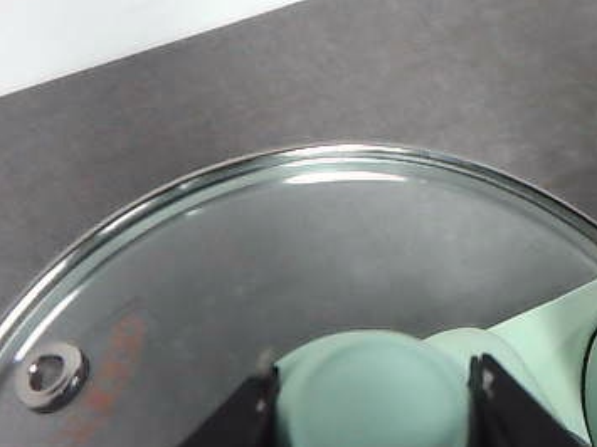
- Point (370, 437) closer than point (83, 352)? Write 1 for yes and 0 for no.
- 1
- Estimate how far from the lens point (293, 269) is. No need to be exact.
- 0.17 meters.
- Which one's further back, point (71, 36) or point (212, 168)?
- Farther: point (71, 36)
- How distant is point (370, 437) from point (212, 168)? No need to be exact.
- 0.09 meters
- Where along the depth axis is point (458, 204), counting from the camera? No need to be exact.
- Around 0.18 meters.
- Find the depth of point (169, 96). No need to be exact.
- Somewhere near 0.55 meters.
